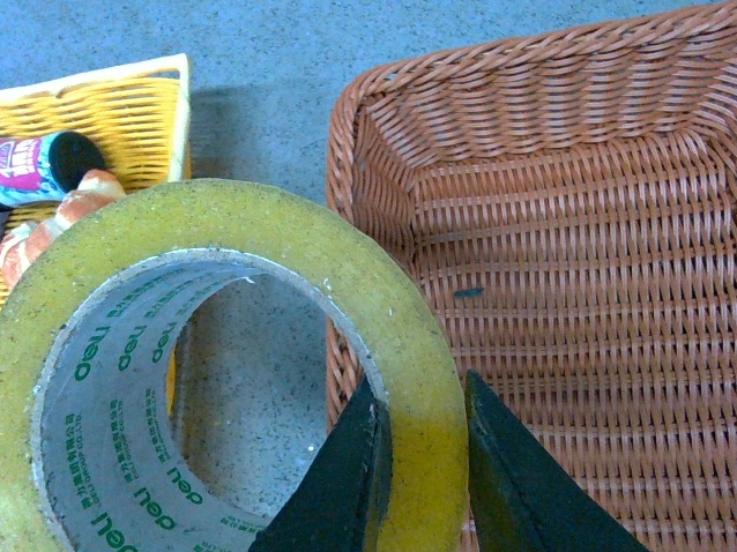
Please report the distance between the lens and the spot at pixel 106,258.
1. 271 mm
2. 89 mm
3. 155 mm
2
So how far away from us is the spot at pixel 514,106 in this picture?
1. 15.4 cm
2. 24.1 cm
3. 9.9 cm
2
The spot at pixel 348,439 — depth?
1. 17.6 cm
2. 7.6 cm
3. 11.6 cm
2
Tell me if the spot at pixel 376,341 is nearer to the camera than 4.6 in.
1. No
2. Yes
2
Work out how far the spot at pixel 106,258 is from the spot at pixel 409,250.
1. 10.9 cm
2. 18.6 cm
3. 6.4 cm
2
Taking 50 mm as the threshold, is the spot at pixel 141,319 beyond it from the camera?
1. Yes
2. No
1
